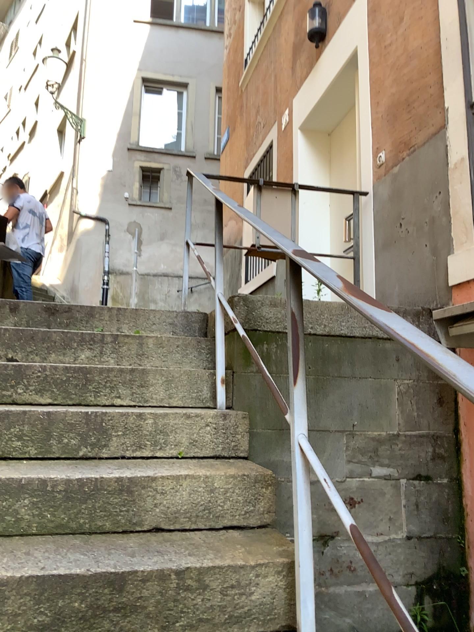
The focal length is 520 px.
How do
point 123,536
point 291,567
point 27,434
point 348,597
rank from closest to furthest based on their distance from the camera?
point 291,567
point 123,536
point 27,434
point 348,597

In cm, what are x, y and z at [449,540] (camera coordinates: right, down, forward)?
(97, 104, 240)

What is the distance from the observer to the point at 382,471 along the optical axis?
94.0 inches

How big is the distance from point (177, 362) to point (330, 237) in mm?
2876

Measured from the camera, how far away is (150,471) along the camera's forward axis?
1.60 metres

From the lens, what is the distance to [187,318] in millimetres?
2834

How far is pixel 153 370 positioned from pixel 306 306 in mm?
757

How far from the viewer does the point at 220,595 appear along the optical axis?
4.14 ft

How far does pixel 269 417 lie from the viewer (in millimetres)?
2324

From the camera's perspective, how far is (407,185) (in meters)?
3.04

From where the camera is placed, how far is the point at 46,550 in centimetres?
130

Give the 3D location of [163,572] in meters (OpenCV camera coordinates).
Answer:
(-0.18, 0.61, 1.24)

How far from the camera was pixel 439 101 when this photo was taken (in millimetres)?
2756

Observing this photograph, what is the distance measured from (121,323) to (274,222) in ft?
4.37

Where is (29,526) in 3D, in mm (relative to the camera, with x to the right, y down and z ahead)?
(-578, 587, 1454)

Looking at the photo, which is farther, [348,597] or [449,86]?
[449,86]

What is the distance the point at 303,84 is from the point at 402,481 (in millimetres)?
3655

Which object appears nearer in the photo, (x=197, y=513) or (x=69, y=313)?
(x=197, y=513)

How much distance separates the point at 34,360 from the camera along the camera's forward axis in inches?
89.4

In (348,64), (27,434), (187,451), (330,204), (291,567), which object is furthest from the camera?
(330,204)

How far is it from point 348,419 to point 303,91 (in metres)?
3.36

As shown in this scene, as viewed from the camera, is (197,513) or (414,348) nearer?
(414,348)

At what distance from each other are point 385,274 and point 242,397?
1482 millimetres
